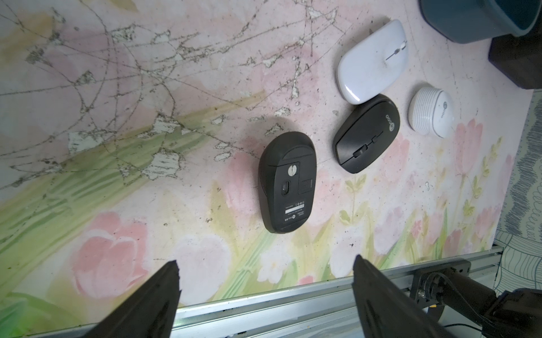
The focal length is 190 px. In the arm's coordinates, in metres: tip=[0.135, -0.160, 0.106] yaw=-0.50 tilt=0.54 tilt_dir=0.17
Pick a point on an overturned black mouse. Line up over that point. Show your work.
Overturned black mouse: pixel (285, 181)
Going straight down, the gripper lands at: (224, 206)
Gap right in the image ≈ 0.048 m
Gap up in the image ≈ 0.026 m
Image right, in the arm's axes = (cos(yaw), sin(yaw)) = (cos(-0.50), sin(-0.50)) = (0.878, -0.479)
Image up, in the arm's axes = (-sin(yaw), cos(yaw)) = (0.479, 0.878)
Move = gap right * image right + gap up * image up = 0.048 * (0.878, -0.479) + 0.026 * (0.479, 0.878) = (0.055, 0.000) m
New position = tip + move = (0.135, -0.160) + (0.055, 0.000) = (0.190, -0.160) m
Distance to move = sqrt(0.055^2 + 0.000^2) = 0.055 m
Lined up already (within 0.02 m)? 0.055 >= 0.02, so no
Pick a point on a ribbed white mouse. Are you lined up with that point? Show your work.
Ribbed white mouse: pixel (431, 113)
Going straight down, the gripper lands at: (224, 206)
Gap right in the image ≈ 0.268 m
Gap up in the image ≈ 0.091 m
Image right, in the arm's axes = (cos(yaw), sin(yaw)) = (cos(-0.50), sin(-0.50)) = (0.878, -0.479)
Image up, in the arm's axes = (-sin(yaw), cos(yaw)) = (0.479, 0.878)
Move = gap right * image right + gap up * image up = 0.268 * (0.878, -0.479) + 0.091 * (0.479, 0.878) = (0.279, -0.048) m
New position = tip + move = (0.135, -0.160) + (0.279, -0.048) = (0.414, -0.208) m
Distance to move = sqrt(0.279^2 + (-0.048)^2) = 0.283 m
Lined up (within 0.02 m)? 0.283 >= 0.02, so no
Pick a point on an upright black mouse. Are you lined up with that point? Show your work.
Upright black mouse: pixel (366, 134)
Going straight down, the gripper lands at: (224, 206)
Gap right in the image ≈ 0.152 m
Gap up in the image ≈ 0.065 m
Image right, in the arm's axes = (cos(yaw), sin(yaw)) = (cos(-0.50), sin(-0.50)) = (0.878, -0.479)
Image up, in the arm's axes = (-sin(yaw), cos(yaw)) = (0.479, 0.878)
Move = gap right * image right + gap up * image up = 0.152 * (0.878, -0.479) + 0.065 * (0.479, 0.878) = (0.165, -0.016) m
New position = tip + move = (0.135, -0.160) + (0.165, -0.016) = (0.300, -0.176) m
Distance to move = sqrt(0.165^2 + (-0.016)^2) = 0.166 m
Lined up (within 0.02 m)? 0.166 >= 0.02, so no
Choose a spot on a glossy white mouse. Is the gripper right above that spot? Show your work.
Glossy white mouse: pixel (371, 63)
Going straight down, the gripper lands at: (224, 206)
Gap right in the image ≈ 0.153 m
Gap up in the image ≈ 0.134 m
Image right, in the arm's axes = (cos(yaw), sin(yaw)) = (cos(-0.50), sin(-0.50)) = (0.878, -0.479)
Image up, in the arm's axes = (-sin(yaw), cos(yaw)) = (0.479, 0.878)
Move = gap right * image right + gap up * image up = 0.153 * (0.878, -0.479) + 0.134 * (0.479, 0.878) = (0.199, 0.044) m
New position = tip + move = (0.135, -0.160) + (0.199, 0.044) = (0.334, -0.116) m
Distance to move = sqrt(0.199^2 + 0.044^2) = 0.204 m
Lined up (within 0.02 m)? 0.204 >= 0.02, so no
